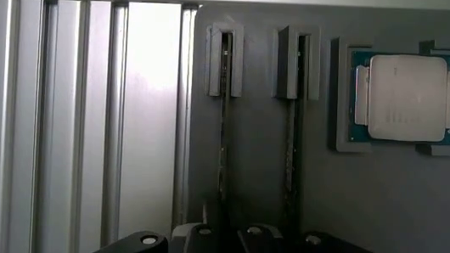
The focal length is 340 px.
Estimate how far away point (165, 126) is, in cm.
18.5
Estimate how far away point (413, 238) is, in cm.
17.2
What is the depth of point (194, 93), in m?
0.178
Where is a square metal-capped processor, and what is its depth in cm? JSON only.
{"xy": [408, 84], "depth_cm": 16.0}
